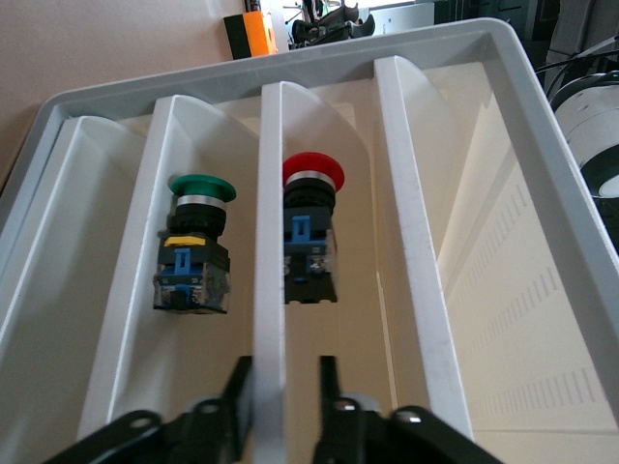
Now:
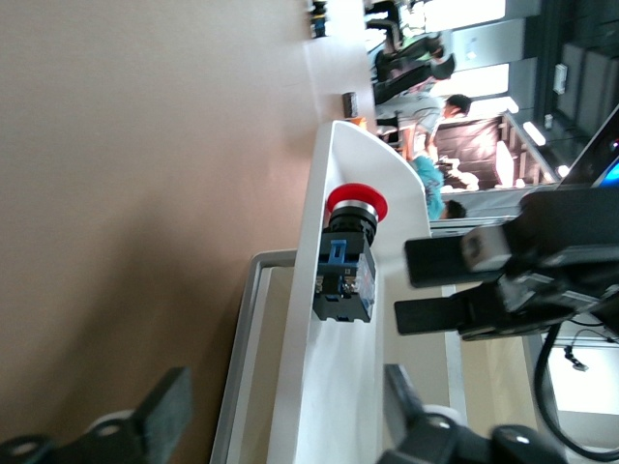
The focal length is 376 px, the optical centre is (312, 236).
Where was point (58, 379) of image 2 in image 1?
out of view
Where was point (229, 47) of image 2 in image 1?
out of view
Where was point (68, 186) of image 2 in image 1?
out of view
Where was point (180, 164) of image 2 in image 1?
out of view
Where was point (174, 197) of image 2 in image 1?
out of view
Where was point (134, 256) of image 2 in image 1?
out of view
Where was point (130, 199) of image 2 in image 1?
out of view
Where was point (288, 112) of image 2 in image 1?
out of view
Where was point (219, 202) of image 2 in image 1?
out of view
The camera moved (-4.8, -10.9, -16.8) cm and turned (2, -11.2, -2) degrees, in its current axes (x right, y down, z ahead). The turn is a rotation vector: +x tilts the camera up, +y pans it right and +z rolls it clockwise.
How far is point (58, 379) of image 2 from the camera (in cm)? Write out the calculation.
Match in image 1: out of view, so can't triangulate
Depth by eye: about 21.4 cm
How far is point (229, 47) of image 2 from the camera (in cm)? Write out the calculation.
Match in image 1: out of view, so can't triangulate
Depth by eye: about 41.8 cm
